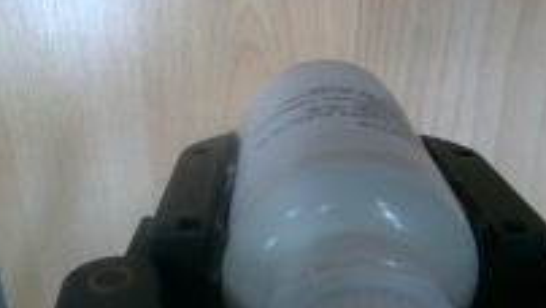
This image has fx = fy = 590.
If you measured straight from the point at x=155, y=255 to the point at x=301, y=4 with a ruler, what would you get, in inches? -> 7.1 inches
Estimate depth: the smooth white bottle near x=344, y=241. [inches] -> 2.7 inches
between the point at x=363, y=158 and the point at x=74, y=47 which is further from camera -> the point at x=74, y=47
